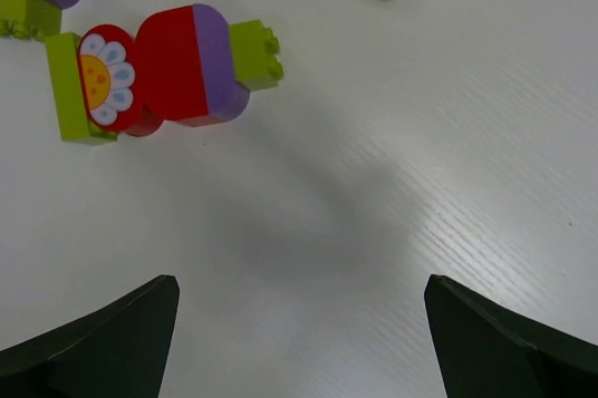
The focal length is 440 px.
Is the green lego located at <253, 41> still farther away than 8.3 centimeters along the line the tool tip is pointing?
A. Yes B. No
A
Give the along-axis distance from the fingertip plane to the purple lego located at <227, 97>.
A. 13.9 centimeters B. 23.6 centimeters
A
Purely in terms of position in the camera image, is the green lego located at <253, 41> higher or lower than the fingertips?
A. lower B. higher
B
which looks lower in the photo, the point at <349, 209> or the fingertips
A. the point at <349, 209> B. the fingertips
B
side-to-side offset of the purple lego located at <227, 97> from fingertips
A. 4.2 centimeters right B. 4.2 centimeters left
B
